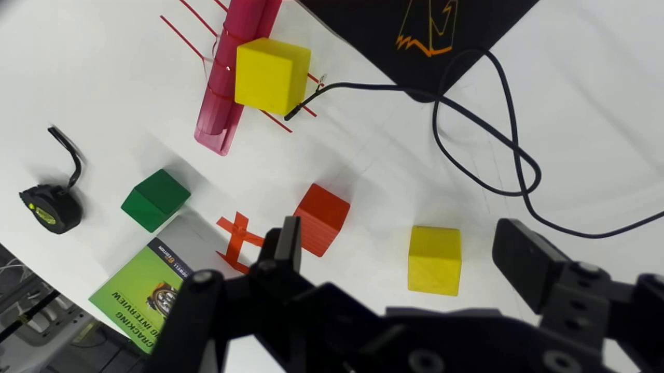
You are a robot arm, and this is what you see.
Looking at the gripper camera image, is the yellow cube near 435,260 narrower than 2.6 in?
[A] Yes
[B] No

[A]

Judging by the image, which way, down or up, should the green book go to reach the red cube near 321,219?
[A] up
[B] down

[A]

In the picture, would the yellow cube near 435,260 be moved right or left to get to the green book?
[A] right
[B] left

[B]

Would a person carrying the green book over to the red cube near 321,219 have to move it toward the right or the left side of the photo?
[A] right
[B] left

[A]

